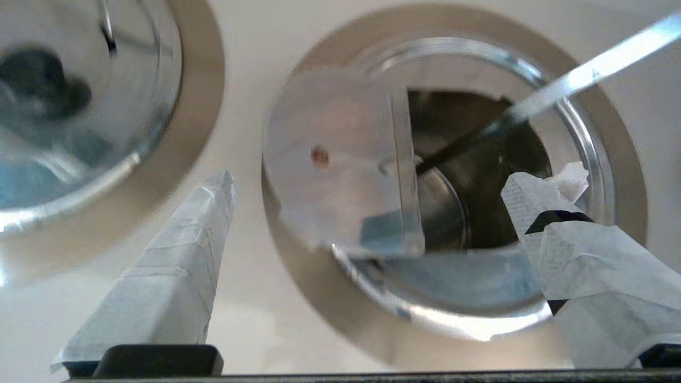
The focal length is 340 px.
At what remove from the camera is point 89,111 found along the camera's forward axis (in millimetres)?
246

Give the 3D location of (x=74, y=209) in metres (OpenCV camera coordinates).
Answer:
(-0.185, 0.012, 0.234)

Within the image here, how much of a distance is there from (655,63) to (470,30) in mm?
180

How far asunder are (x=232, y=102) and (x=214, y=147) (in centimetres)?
4.1

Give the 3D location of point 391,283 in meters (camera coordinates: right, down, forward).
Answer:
(0.033, 0.060, 0.228)

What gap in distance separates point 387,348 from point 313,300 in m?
0.06

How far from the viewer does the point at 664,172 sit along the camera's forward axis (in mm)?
288

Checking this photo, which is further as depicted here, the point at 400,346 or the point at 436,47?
the point at 436,47

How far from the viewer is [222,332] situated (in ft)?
0.74

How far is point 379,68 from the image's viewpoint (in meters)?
0.29

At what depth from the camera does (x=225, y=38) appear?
291mm

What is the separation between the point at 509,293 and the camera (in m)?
0.23

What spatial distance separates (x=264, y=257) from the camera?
0.24 metres

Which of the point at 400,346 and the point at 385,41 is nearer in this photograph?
the point at 400,346

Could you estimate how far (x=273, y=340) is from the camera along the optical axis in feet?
0.75

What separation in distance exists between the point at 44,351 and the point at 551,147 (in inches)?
15.57

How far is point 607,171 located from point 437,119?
14.7cm

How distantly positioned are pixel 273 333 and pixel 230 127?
6.19 inches

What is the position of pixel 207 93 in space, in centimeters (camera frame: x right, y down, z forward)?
(-10.9, -8.0, 27.7)

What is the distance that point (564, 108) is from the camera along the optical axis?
295mm
